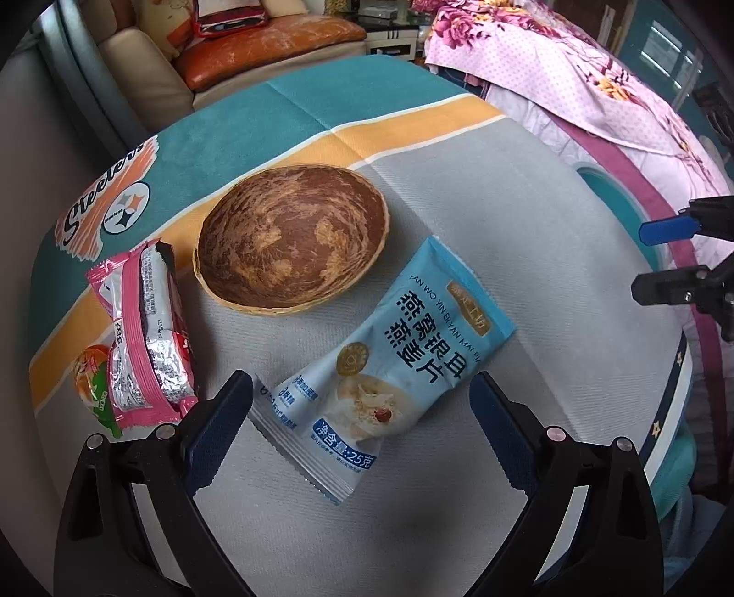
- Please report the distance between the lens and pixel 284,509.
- 11.0 cm
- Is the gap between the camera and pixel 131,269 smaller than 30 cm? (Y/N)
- Y
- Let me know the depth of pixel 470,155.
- 20.1 cm
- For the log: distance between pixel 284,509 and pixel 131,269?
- 15.4 cm
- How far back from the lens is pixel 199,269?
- 12.5 cm
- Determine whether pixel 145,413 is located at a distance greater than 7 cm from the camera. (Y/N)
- Y
